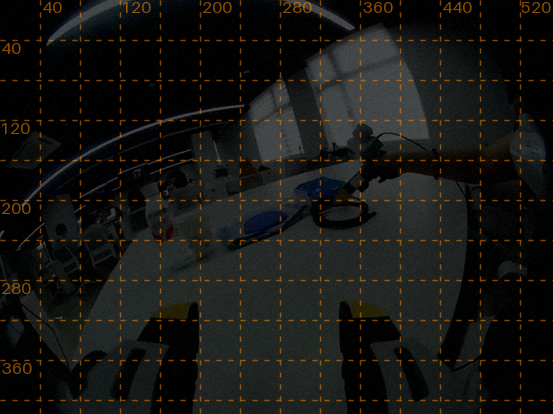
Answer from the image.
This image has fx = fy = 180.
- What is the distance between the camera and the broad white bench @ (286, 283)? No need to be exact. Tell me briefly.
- The depth of the broad white bench @ (286, 283) is 23 cm.
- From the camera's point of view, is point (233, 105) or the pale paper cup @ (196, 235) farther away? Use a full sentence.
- In terms of distance to the camera, between the pale paper cup @ (196, 235) and point (233, 105) the larger belongs to point (233, 105).
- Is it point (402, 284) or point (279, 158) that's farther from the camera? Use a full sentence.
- In terms of distance to the camera, between point (402, 284) and point (279, 158) the larger belongs to point (279, 158).
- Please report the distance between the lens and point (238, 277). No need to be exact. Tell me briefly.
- Point (238, 277) lies at roughly 27 cm from the camera.
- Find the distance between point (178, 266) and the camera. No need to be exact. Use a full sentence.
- As far as I can tell, point (178, 266) is 34 cm from the camera.
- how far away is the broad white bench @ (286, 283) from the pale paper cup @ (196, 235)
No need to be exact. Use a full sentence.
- The segment joining the pale paper cup @ (196, 235) and the broad white bench @ (286, 283) has a length of 22 cm.
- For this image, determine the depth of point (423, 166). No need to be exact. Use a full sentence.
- The estimated depth of point (423, 166) from the camera is 29 cm.
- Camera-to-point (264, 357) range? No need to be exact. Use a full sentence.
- As far as I can tell, point (264, 357) is 13 cm from the camera.
